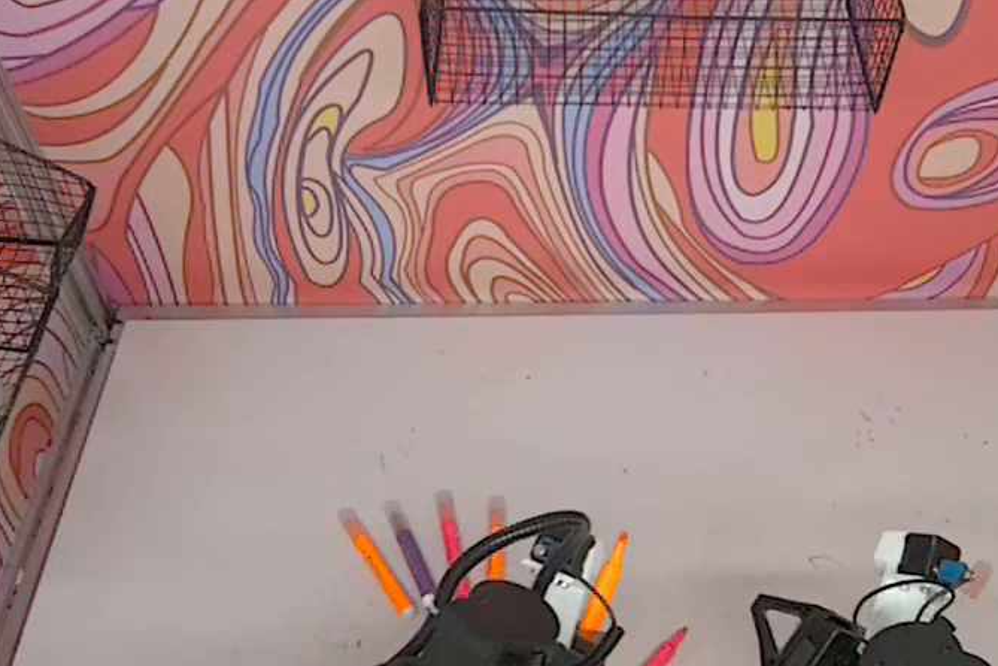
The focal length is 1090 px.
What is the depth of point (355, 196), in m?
1.17
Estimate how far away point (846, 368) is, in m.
1.20
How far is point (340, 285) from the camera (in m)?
1.25
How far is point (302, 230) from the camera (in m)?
1.20
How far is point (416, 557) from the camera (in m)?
1.02
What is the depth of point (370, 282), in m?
1.25
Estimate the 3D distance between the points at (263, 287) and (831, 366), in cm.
64.6
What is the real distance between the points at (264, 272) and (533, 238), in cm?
30.7
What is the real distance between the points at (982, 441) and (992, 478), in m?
0.04
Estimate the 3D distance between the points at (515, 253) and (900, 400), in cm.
45.1
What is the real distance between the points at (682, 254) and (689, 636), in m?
0.46
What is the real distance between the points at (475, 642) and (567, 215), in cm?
69.8
